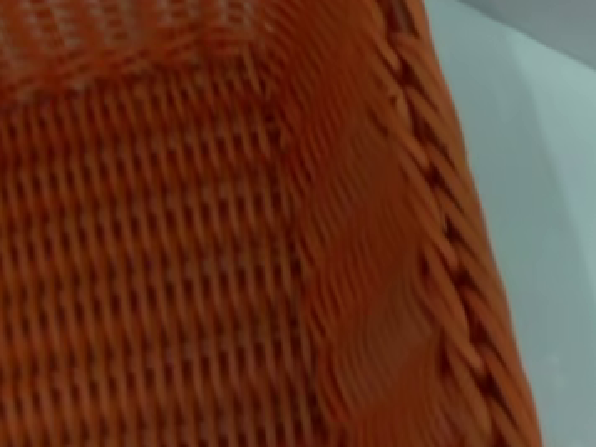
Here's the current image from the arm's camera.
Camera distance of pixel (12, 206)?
362 millimeters
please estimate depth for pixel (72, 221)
357 millimeters
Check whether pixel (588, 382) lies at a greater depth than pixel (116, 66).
no
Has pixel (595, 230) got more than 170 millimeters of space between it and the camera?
yes
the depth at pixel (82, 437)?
324 millimeters
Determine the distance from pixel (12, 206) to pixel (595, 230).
201 millimeters
